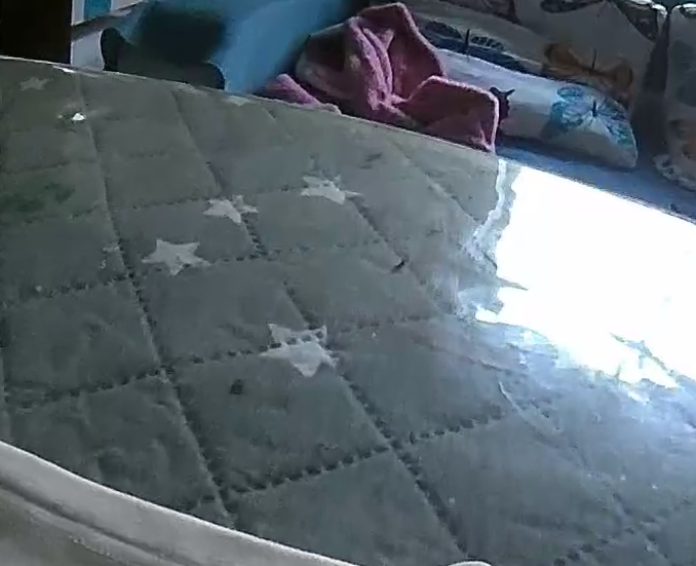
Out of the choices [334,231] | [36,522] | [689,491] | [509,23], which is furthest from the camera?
[509,23]

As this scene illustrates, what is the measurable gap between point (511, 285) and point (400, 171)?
0.109 m

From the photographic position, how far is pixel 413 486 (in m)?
0.207

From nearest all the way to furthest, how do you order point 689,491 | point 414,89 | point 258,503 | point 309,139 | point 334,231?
point 258,503
point 689,491
point 334,231
point 309,139
point 414,89

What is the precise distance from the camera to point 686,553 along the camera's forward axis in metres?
0.195

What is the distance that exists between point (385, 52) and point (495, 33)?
12.57 inches

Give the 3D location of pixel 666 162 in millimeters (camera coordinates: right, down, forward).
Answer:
(648, -272, 1486)

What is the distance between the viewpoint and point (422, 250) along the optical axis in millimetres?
323

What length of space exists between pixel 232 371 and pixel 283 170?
0.157 metres

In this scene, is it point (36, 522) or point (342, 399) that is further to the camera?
point (342, 399)

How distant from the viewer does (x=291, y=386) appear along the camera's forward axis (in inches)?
9.37

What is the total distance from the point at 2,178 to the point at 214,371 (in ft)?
0.604

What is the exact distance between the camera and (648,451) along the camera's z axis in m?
0.232

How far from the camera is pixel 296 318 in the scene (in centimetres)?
26.9

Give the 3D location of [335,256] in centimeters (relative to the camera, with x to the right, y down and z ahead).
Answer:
(-0.5, -1.1, 30.9)

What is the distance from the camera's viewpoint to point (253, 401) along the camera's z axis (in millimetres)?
229

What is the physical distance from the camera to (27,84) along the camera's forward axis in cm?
46.1

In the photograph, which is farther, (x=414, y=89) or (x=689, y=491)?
(x=414, y=89)

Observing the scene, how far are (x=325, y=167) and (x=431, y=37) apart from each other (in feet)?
4.117

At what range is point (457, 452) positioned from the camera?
8.68 inches

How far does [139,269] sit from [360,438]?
0.386 feet

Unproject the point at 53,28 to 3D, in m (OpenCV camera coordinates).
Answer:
(-1.000, -0.895, 2.367)

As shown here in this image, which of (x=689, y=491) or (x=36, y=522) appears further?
(x=689, y=491)
